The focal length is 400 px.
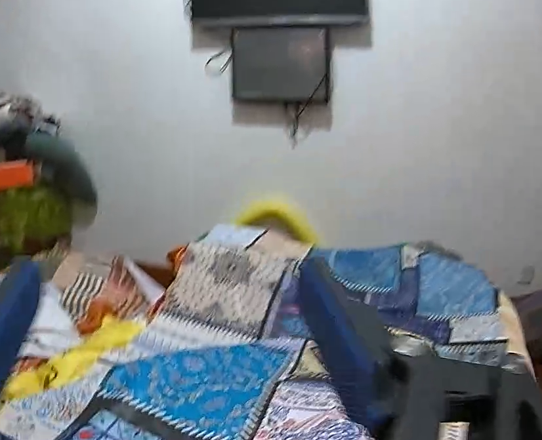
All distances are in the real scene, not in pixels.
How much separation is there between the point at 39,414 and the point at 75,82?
171.0cm

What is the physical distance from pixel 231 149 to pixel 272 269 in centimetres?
90.9

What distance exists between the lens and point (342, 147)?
163.3 centimetres

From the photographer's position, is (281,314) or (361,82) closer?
(281,314)

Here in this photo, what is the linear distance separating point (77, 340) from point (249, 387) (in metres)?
0.509

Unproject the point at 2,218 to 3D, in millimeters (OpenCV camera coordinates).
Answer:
(-1126, 22, 1452)

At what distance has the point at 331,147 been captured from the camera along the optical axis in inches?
64.68

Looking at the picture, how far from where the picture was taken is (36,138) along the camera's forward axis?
1534mm

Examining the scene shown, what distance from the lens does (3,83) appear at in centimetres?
178.4

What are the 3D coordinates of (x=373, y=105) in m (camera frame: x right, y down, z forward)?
(0.428, -0.441, 1.562)

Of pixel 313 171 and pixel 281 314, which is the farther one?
pixel 313 171

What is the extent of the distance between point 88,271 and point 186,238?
68.8 centimetres

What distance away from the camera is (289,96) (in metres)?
1.534

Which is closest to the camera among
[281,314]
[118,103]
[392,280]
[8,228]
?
[281,314]

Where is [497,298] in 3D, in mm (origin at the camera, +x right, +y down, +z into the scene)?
(541, 197, 837)

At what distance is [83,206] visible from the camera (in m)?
1.905

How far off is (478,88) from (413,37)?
34.6cm

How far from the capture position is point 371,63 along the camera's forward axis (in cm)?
151.5

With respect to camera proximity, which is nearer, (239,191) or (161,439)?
(161,439)

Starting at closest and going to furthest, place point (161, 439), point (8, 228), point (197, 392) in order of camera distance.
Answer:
point (161, 439) < point (197, 392) < point (8, 228)

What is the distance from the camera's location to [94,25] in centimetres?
163.2

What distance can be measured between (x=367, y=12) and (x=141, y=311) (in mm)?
1347

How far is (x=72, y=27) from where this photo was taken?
164.8cm
